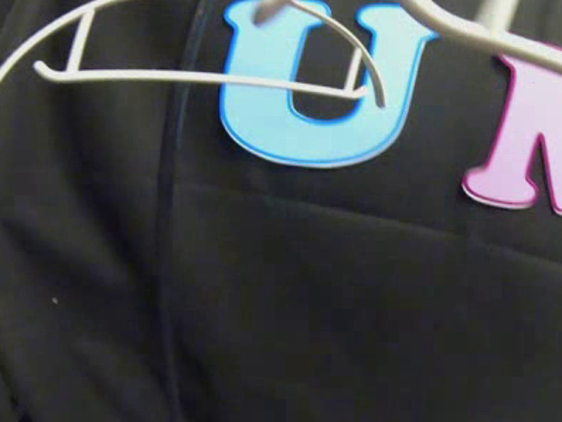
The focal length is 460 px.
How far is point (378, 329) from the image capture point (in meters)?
0.690

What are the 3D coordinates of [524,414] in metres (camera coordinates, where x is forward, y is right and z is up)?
(0.643, 0.428, -0.406)

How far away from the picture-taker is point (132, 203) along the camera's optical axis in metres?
0.787

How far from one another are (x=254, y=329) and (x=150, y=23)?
0.633m

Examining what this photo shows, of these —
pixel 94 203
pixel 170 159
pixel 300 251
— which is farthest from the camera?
pixel 94 203

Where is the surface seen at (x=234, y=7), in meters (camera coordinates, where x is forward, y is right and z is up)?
(0.657, -0.099, 0.369)

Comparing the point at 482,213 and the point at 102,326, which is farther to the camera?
the point at 102,326

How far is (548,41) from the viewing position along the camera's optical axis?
0.558 meters

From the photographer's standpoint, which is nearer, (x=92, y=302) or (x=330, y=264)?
(x=330, y=264)

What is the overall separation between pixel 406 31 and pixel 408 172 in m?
0.241

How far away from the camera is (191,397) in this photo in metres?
0.844

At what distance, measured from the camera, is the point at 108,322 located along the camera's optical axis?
0.872 metres

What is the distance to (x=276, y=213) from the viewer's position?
69.7cm

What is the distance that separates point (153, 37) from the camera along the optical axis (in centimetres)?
70.5

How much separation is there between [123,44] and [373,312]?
0.684 m

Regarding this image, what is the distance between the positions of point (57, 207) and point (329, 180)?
1.777 feet

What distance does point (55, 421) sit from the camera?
2.831 feet

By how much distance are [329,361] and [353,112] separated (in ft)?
1.515

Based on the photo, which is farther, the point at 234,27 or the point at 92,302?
the point at 92,302

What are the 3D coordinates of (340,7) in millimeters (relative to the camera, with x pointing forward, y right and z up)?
(621, 59, 351)

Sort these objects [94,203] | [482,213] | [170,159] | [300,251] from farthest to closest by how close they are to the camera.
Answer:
[94,203] → [300,251] → [482,213] → [170,159]

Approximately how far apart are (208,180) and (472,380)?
1.901 ft

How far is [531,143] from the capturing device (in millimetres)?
576
